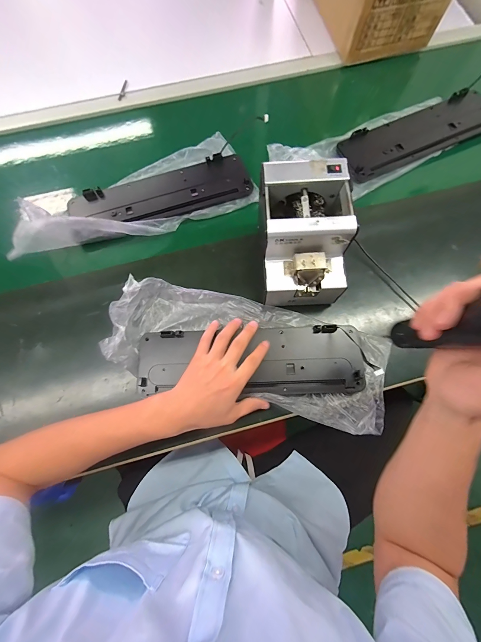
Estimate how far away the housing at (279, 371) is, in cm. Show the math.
Edge pixels: (137, 366), (363, 358)
Physical size ≈ 37.2 cm
Size in pixels = √((363 − 137)² + (366 − 358)²) = 226 px
Focal length ≈ 270 px
Depth = focal length × physical size / size in pixels = 270 × 37.2 / 226 = 44.4 cm
